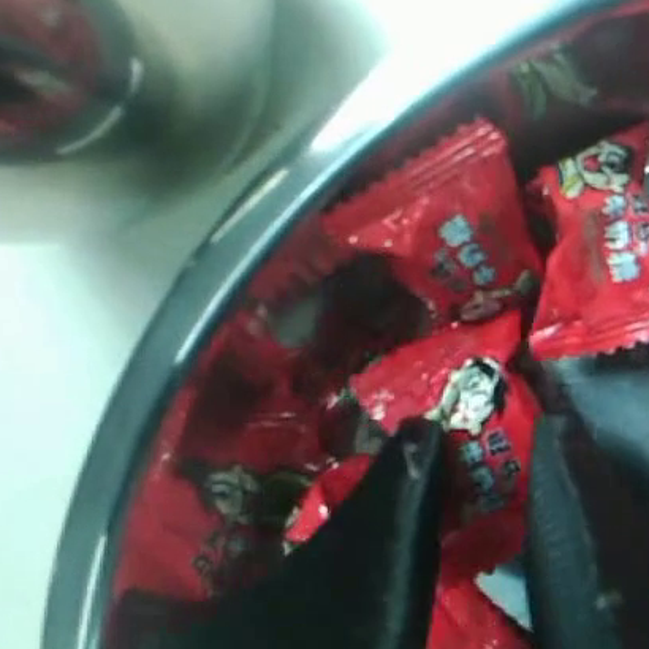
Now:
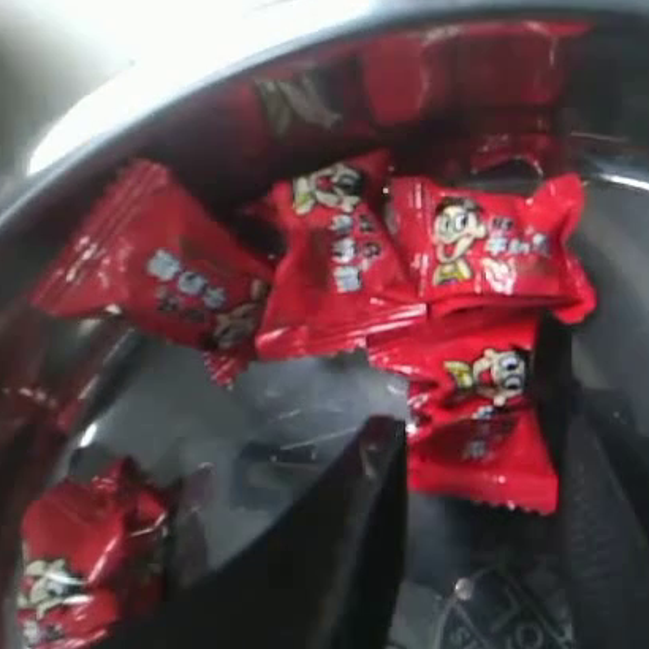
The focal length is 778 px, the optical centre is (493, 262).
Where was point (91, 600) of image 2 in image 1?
hidden
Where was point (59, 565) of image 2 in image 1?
hidden
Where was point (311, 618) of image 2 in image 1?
on the gripper
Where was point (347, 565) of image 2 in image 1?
on the gripper
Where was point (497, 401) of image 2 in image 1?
out of view
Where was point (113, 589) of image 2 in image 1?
hidden
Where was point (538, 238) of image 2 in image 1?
out of view
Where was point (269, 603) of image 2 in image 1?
on the gripper
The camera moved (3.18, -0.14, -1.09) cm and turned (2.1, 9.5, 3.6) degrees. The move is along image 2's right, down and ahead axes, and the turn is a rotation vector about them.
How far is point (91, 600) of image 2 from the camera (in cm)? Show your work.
Same point in image 1: hidden, so can't triangulate
Estimated depth ≈ 12.6 cm
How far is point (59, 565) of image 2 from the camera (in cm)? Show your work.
Same point in image 1: hidden, so can't triangulate
Estimated depth ≈ 12.6 cm
